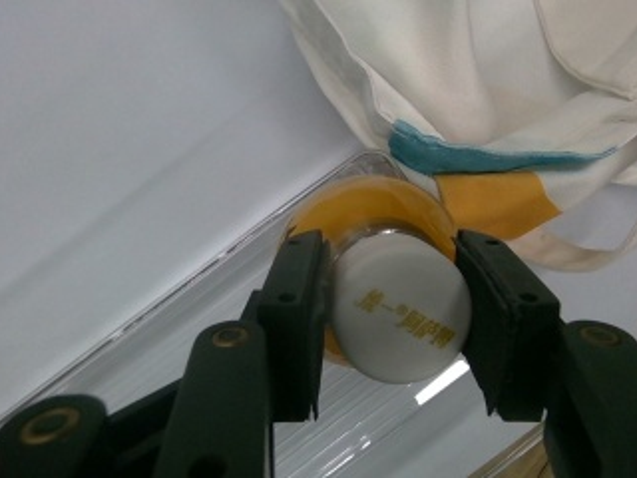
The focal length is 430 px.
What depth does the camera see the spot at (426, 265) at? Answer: 0.088 m
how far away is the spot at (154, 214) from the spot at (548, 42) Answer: 0.249 m
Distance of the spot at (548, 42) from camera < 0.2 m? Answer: Nope
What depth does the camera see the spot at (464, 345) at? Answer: 0.094 m
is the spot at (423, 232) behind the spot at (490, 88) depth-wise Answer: Nope
